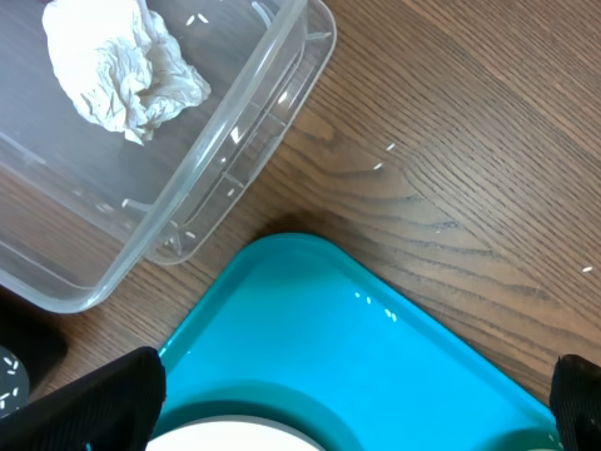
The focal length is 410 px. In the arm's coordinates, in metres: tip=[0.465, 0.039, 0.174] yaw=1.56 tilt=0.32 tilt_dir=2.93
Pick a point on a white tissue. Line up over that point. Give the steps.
White tissue: at (130, 83)
Going straight down, the gripper lands at: (340, 239)
Offset right in the image ≈ -0.111 m
Offset up in the image ≈ 0.091 m
Image right, in the arm's axes = (cos(yaw), sin(yaw)) = (cos(1.56), sin(1.56)) = (0.011, 1.000)
Image up, in the arm's axes = (-sin(yaw), cos(yaw)) = (-1.000, 0.011)
Move = offset right × image right + offset up × image up = -0.111 × (0.011, 1.000) + 0.091 × (-1.000, 0.011) = (-0.092, -0.110) m
Target = tip + move = (0.465, 0.039) + (-0.092, -0.110) = (0.373, -0.071) m
Distance to move = √((-0.092)² + (-0.110)²) = 0.143 m
Already lined up (within 0.02 m)? 0.143 ≥ 0.02, so no
